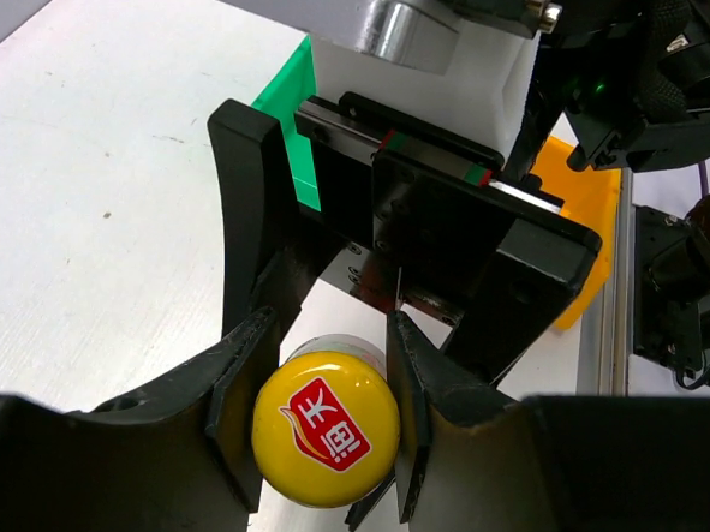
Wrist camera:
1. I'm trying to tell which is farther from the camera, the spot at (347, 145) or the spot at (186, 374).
the spot at (347, 145)
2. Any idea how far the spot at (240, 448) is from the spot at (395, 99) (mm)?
approx. 95 millimeters
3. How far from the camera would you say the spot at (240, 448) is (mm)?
approx. 96 millimeters
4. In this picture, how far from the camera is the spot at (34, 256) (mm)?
approx. 411 millimeters
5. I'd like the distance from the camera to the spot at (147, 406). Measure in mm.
approx. 72 millimeters
